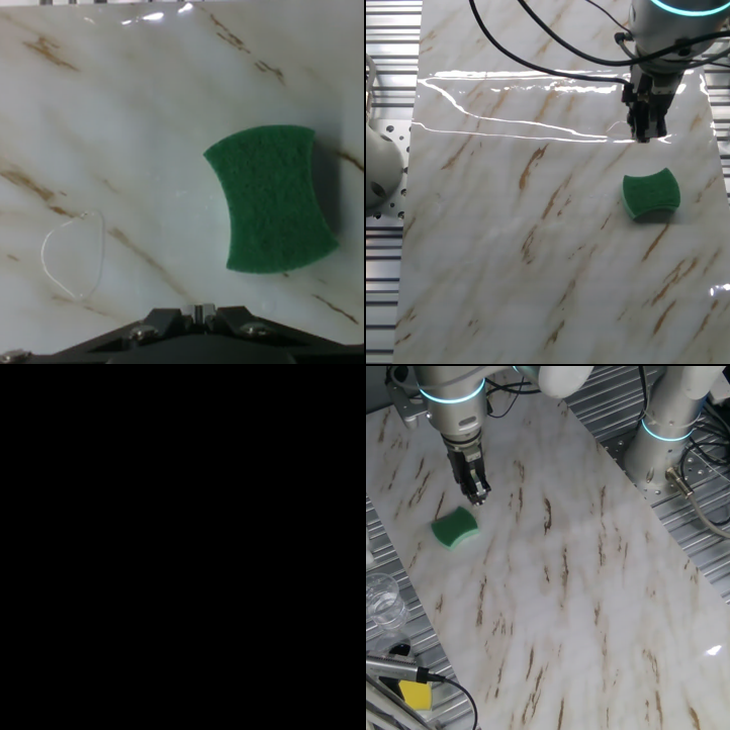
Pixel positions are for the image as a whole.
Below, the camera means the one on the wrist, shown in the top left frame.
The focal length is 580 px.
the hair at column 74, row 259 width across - 4.5 cm.
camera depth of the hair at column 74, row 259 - 42.3 cm.
